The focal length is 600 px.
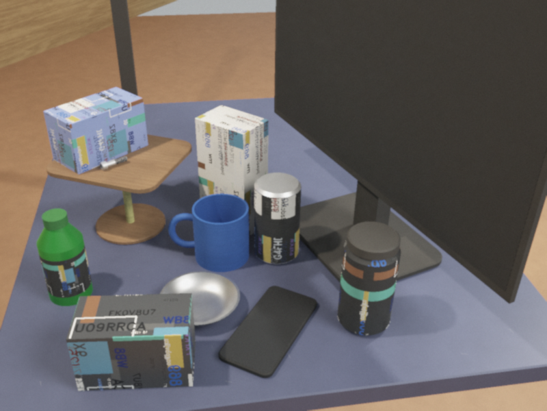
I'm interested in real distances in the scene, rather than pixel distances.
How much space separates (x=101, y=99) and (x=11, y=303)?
310 millimetres

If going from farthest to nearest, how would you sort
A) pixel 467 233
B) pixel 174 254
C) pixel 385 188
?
1. pixel 174 254
2. pixel 385 188
3. pixel 467 233

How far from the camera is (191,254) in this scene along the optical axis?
0.900 m

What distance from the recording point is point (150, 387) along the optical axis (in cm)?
68.7

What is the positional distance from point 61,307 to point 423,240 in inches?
20.98

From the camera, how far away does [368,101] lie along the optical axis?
821 millimetres

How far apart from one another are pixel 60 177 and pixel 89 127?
8.4 cm

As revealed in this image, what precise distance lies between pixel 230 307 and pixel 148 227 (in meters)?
0.232

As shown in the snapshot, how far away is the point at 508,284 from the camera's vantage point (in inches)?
26.10

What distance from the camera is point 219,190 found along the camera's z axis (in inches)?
36.06

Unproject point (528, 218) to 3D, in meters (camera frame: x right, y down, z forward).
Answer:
(0.261, 0.014, 0.615)

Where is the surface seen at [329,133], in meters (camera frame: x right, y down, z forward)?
(0.087, -0.111, 0.936)

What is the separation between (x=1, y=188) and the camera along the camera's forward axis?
262.7 centimetres

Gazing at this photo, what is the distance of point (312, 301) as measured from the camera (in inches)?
31.68

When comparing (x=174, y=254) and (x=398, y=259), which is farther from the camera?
(x=174, y=254)

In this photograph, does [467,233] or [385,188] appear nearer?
[467,233]

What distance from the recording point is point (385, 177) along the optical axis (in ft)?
2.708

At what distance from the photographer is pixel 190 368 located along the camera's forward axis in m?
0.674

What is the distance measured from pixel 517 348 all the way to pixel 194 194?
56.6 centimetres

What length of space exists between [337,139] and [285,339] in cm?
32.8

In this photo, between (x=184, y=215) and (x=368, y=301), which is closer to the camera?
(x=368, y=301)

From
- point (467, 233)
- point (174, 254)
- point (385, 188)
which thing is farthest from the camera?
point (174, 254)

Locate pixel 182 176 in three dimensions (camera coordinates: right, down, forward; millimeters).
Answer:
(-167, -53, 1096)
